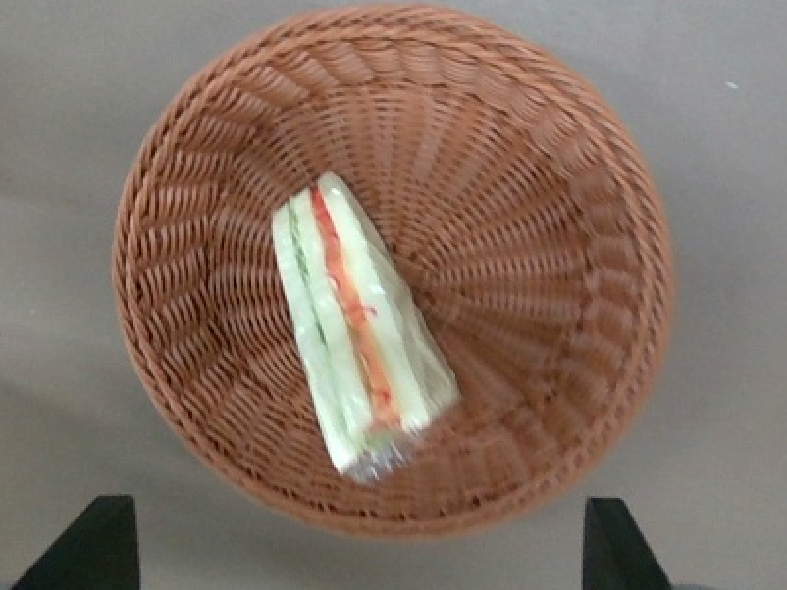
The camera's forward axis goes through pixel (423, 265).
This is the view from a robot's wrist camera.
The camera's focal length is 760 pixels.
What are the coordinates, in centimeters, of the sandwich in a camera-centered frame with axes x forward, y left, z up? [36.5, 3.3, -3.2]
